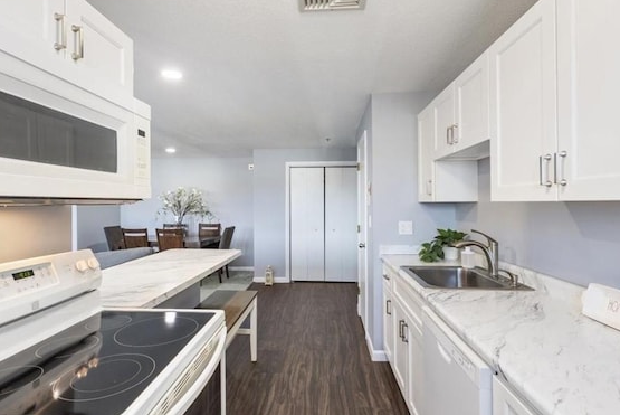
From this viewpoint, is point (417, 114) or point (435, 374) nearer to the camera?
point (435, 374)

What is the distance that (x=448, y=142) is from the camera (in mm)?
2062

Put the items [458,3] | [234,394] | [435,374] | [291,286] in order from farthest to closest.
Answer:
1. [291,286]
2. [234,394]
3. [458,3]
4. [435,374]

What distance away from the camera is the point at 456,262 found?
2346mm

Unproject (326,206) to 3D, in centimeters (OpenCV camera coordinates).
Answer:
(28, -1, 542)

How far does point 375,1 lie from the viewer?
1.58 metres

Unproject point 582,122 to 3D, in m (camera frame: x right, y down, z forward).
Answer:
(0.88, -0.27, 1.04)

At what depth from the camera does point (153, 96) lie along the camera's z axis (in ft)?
9.39

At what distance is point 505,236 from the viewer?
199 cm

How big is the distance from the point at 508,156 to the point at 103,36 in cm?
172

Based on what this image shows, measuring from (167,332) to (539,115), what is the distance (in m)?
1.62

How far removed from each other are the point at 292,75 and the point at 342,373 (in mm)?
2401

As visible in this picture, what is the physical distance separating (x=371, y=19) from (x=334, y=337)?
2.77m

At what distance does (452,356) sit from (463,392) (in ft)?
0.39

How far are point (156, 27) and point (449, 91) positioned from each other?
5.93 feet

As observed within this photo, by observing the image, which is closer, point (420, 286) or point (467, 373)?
point (467, 373)

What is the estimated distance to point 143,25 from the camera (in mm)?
1735

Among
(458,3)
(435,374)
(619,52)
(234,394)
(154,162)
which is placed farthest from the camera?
(154,162)

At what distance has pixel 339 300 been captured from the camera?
443cm

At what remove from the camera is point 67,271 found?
1.11 meters

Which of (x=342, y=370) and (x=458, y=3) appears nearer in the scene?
(x=458, y=3)

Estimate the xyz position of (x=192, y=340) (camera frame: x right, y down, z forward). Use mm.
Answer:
(-390, 442, 1001)

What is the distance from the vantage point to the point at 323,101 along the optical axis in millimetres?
3032
